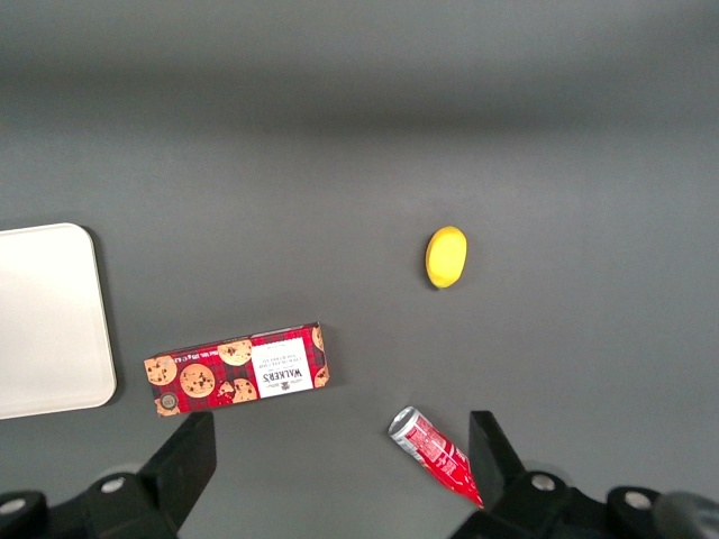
[request] What distance separates pixel 147,349 from the camera (inches)?
[reply] Estimated at 23.7 inches.
[request] How far does pixel 263,168 lie from the point of view of this shot (inches)?
[reply] Approximately 22.7 inches.
[request] In this picture, how far from the camera is pixel 562,226 (inches)?
[reply] It's roughly 23.0 inches from the lens.
[request] Is pixel 392,359 at less than 10 inches from the camera?
[reply] no
[request] So how far away from us is pixel 278,275 in this picture (inches)?
[reply] That's 23.2 inches.
